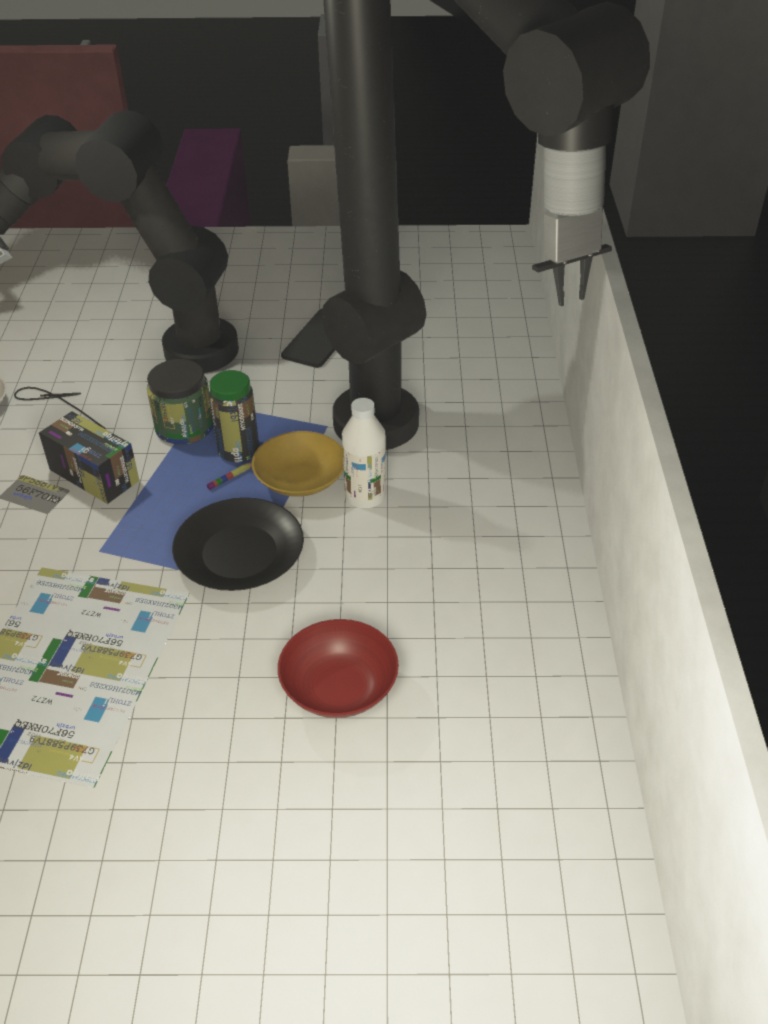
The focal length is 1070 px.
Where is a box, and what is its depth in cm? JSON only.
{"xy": [89, 456], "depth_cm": 148.0}
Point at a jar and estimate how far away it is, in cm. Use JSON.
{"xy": [179, 401], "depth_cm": 154.9}
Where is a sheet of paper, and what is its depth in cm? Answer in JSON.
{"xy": [77, 670], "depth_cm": 130.1}
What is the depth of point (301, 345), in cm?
178.0
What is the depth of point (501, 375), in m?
1.728
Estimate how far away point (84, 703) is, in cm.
126.5
